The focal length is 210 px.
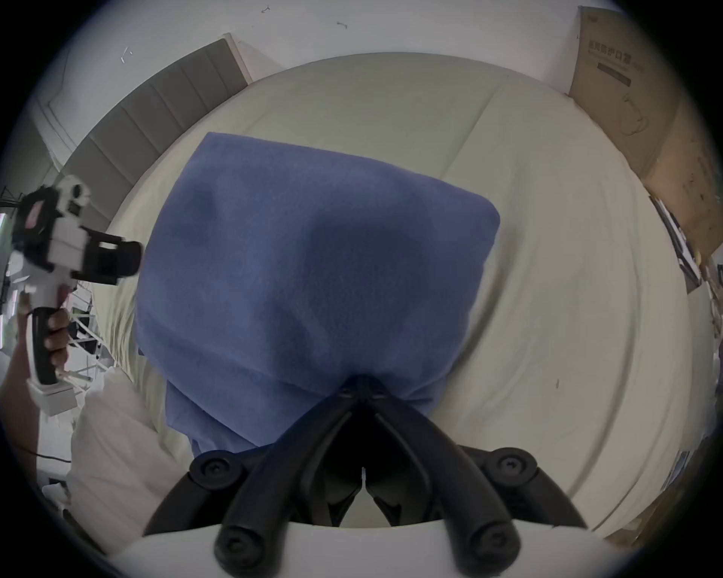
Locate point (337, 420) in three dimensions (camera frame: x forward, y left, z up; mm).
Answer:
(70, 9, -49)

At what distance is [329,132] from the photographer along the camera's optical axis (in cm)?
19.1

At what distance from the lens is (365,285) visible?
0.348ft

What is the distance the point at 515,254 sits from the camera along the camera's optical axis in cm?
11.0

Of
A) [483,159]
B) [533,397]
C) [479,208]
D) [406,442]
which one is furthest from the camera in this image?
[483,159]

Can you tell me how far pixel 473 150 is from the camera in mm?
150

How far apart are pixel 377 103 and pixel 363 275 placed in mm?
260

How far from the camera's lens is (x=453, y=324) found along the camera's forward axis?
0.107m

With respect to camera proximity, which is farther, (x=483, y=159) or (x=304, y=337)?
(x=483, y=159)

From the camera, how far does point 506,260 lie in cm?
11.0

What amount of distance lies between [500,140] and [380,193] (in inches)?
6.99

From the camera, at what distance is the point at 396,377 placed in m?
0.102

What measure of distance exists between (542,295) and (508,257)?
0.105 feet

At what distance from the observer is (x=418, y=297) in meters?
0.108

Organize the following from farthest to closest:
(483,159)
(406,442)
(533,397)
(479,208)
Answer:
(483,159) → (479,208) → (533,397) → (406,442)

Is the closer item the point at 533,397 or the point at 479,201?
the point at 533,397

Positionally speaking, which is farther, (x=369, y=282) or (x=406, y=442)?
(x=369, y=282)

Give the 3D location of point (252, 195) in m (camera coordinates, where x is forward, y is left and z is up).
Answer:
(0.108, 0.064, 0.055)

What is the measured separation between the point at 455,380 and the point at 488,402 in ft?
0.076

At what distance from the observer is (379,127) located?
0.181 metres

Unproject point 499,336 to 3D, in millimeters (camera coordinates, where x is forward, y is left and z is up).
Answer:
(97, -73, -25)

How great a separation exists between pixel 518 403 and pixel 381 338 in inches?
3.39

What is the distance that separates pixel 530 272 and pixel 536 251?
0.060 ft
